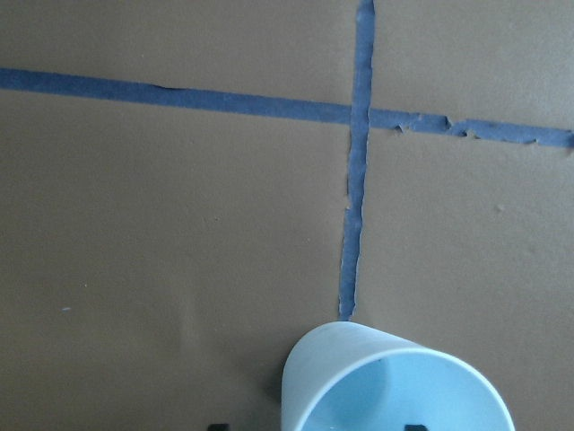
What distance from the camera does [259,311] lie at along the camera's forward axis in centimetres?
20.7

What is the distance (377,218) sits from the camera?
21.6cm

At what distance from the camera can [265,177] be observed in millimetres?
208

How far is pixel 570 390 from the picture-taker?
0.753ft

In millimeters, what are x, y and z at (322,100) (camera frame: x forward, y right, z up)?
(212, 18, 60)

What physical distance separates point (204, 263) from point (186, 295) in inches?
0.70

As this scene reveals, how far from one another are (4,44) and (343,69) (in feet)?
0.531

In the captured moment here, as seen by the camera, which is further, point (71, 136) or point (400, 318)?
point (400, 318)

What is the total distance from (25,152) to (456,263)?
220 millimetres

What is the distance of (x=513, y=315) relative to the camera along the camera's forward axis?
22.5 cm

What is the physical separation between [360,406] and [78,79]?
0.690 ft

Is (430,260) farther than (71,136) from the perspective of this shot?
Yes

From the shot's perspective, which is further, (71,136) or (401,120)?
(401,120)

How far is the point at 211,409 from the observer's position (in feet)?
0.669

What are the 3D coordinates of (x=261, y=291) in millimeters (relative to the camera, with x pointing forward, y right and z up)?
(207, -13, -36)

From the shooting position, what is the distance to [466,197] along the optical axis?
0.222m

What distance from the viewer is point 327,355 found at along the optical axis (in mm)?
169

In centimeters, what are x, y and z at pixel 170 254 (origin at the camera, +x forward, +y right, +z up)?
(20.2, -5.6, -1.8)

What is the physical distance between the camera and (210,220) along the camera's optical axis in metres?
0.205

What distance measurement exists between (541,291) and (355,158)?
12.6 cm

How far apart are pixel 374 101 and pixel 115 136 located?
130 millimetres
